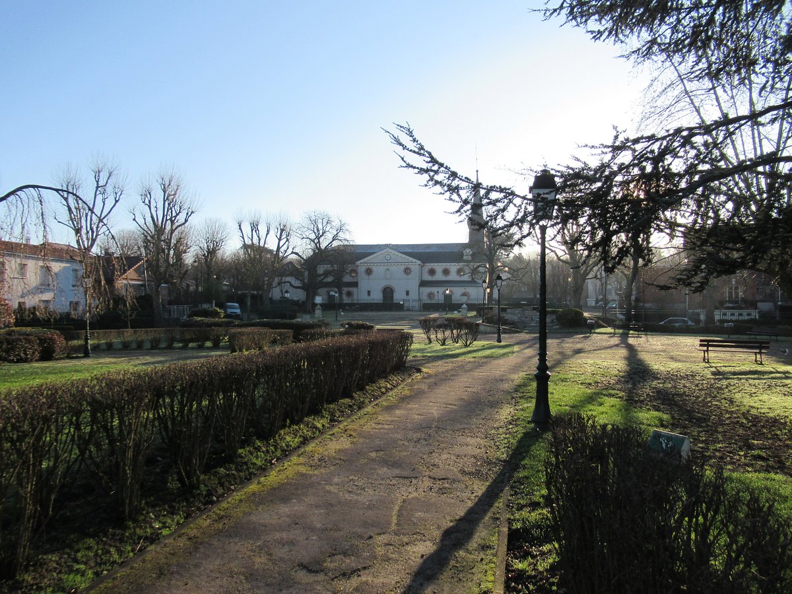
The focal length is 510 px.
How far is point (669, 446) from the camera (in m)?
4.23
